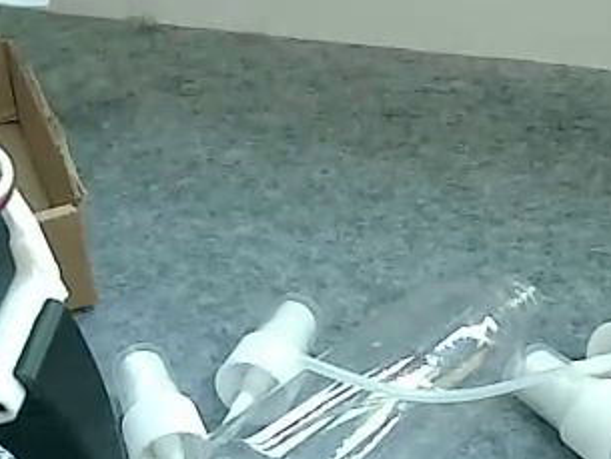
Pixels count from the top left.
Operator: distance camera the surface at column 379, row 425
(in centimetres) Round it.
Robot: 26 cm
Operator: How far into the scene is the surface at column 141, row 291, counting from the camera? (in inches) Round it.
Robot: 12 in
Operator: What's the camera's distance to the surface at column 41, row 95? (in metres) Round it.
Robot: 0.35 m
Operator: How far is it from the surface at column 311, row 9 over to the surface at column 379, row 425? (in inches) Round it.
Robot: 11 in
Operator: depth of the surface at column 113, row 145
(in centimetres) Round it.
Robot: 40 cm
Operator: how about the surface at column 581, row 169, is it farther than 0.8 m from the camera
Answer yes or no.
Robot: no
